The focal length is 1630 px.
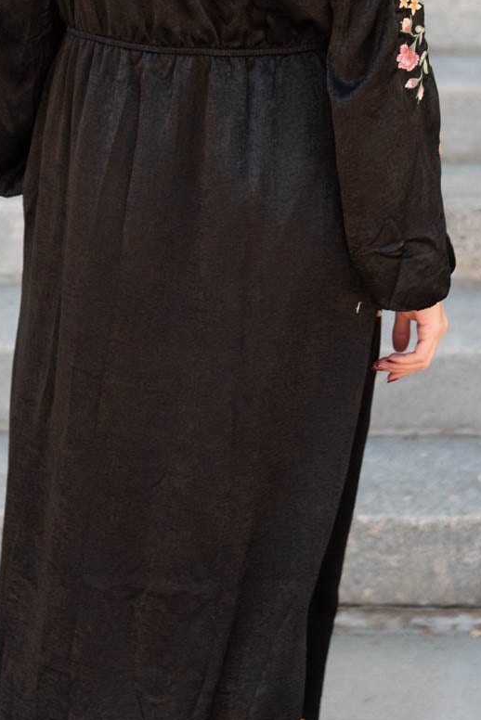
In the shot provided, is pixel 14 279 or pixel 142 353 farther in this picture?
pixel 14 279

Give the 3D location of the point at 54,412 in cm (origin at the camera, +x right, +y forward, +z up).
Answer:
(-23, 205, -7)

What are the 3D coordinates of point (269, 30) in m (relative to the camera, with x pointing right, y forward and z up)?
(0.03, 1.87, 0.38)

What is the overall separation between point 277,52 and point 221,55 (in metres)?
0.07

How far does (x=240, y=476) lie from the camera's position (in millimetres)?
2008

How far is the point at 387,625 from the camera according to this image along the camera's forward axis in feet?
10.3

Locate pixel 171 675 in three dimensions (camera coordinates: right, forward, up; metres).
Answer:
(-0.09, 2.08, -0.39)

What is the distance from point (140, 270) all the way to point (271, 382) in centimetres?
21

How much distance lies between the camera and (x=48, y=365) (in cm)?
207

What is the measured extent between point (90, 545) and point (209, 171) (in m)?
0.50

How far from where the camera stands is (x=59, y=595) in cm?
210

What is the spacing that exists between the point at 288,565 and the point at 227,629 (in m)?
0.11

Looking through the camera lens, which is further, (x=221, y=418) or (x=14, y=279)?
(x=14, y=279)

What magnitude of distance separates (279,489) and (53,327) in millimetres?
347

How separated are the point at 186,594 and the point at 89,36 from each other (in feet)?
2.29

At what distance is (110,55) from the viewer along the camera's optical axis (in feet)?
6.31

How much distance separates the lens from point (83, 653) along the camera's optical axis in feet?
6.91

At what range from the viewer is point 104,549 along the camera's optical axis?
2.05 metres

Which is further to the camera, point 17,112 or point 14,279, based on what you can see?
point 14,279

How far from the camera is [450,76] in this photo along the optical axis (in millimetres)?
3858

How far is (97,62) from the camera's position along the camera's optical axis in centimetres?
193
